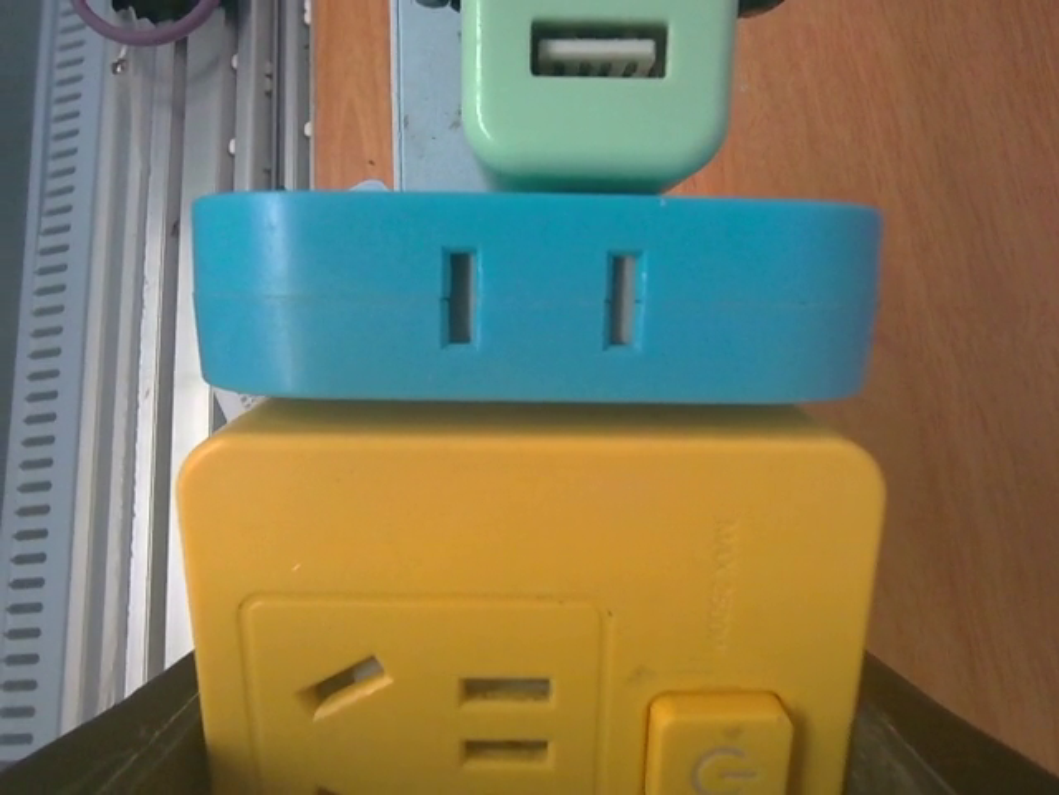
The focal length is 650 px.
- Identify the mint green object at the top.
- A USB charger
- Is the blue adapter located at (530, 323)'s width bigger than 4 cm? Format: JSON
- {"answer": false}
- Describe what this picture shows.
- A mint green USB charger, a blue adapter with two slots and a yellow power socket with a switch are lined up close together in front of a wood-grain surface, with metal rails and a perforated strip to the left.
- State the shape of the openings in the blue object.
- They are narrow upright rectangles.
